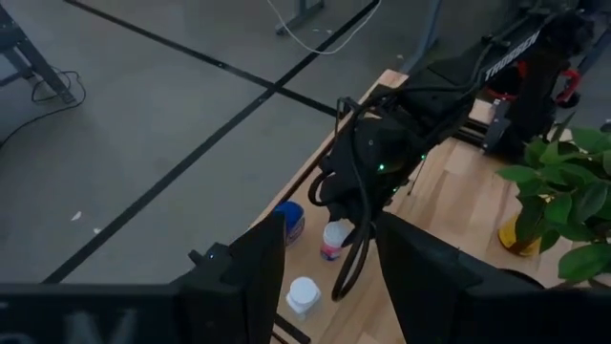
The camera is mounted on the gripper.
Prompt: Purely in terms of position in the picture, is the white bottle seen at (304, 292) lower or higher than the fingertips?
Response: lower

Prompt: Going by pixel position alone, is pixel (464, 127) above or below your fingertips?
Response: above

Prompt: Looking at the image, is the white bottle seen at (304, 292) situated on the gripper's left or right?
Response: left

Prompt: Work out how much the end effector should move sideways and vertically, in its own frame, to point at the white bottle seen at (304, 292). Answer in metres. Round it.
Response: left 0.02 m; down 0.25 m

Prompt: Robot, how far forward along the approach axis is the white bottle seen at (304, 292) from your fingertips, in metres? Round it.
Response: ~0.26 m

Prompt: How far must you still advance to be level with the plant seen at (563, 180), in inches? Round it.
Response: ~6 in

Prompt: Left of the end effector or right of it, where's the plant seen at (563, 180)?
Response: right

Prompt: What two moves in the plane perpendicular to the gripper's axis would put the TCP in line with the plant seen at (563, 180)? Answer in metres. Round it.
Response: right 0.21 m; down 0.04 m

